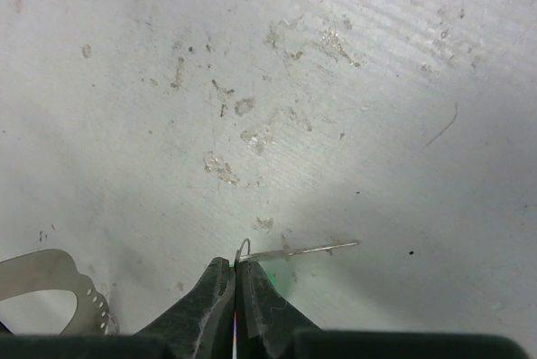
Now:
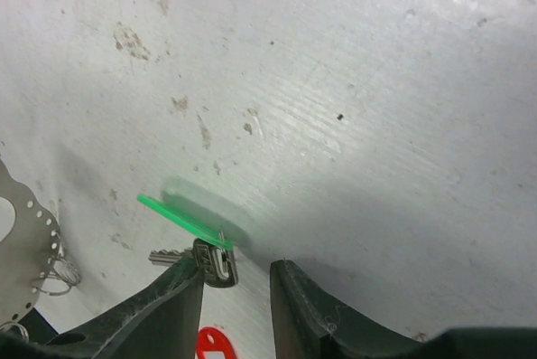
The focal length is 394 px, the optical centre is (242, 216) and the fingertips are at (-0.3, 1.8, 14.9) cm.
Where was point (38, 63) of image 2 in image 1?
[113, 168]
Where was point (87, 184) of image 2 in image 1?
[150, 275]
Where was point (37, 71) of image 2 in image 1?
[111, 174]
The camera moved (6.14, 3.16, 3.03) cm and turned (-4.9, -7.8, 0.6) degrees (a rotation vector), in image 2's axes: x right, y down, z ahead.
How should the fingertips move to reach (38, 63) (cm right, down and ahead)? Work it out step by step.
Same point in image 1: (113, 168)
Lens distortion: small
Corrected for the turn = (113, 168) rotated by (4.9, 7.8, -0.6) degrees = (168, 137)
Shift in x = 168 - 38 = 130 px
Pixels from centre = 168 - 242 = -74 px
Depth = (focal length * move right - pixels from centre * move ahead) / shift = (394 * 6.14 - (-74) * 3.03) / 130 = (2419.16 - (-224.22)) / 130 = 2643.38 / 130 = 20.3 cm
Right of the camera: about -10.7 cm
Down from the camera: about -8.0 cm
From the fingertips = (right, down, depth) - fingertips = (-10.7, -8.0, 20.3) - (-0.3, 1.8, 14.9) = (-10.4, -9.8, 5.4) cm
Would closing now pinch that exact spot? no
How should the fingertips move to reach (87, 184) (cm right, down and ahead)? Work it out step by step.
Same point in image 1: (150, 275)
Lens distortion: small
Corrected for the turn = (150, 275) rotated by (4.9, 7.8, -0.6) degrees = (206, 241)
Shift in x = 206 - 87 = 119 px
Pixels from centre = 206 - 242 = -36 px
Depth = (focal length * move right - pixels from centre * move ahead) / shift = (394 * 6.14 - (-36) * 3.03) / 119 = (2419.16 - (-109.08)) / 119 = 2528.24 / 119 = 21.2 cm
Right of the camera = (x - centre x) * depth / focal length = (87 - 242) * 21.2 / 394 = -8.3 cm
Down from the camera = (y - centre y) * depth / focal length = (184 - 216) * 21.2 / 394 = -1.7 cm
From the fingertips = (right, down, depth) - fingertips = (-8.3, -1.7, 21.2) - (-0.3, 1.8, 14.9) = (-8.0, -3.5, 6.3) cm
Would closing now pinch that exact spot? no
